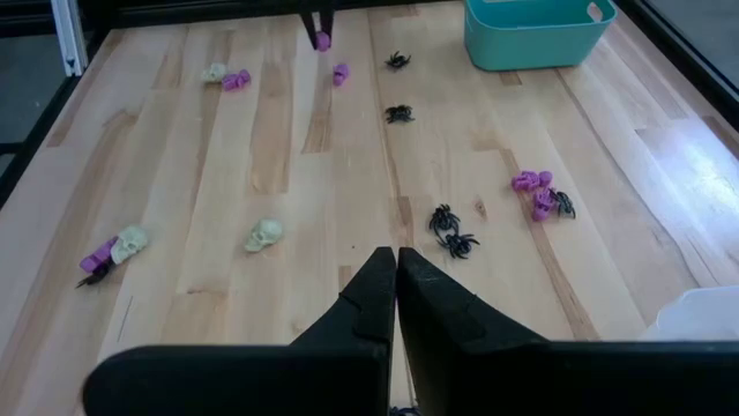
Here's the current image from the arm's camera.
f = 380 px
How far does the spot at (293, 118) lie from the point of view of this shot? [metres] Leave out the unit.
0.409

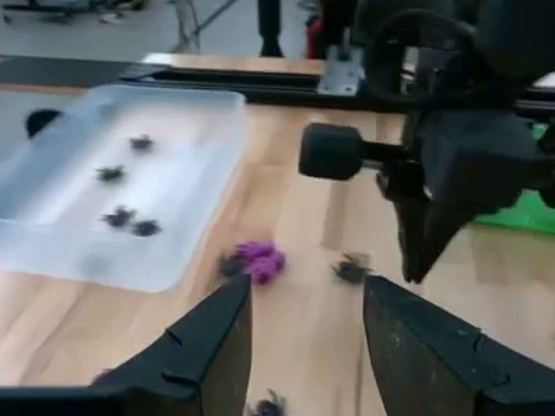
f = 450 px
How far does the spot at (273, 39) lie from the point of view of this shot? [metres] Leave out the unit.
2.745

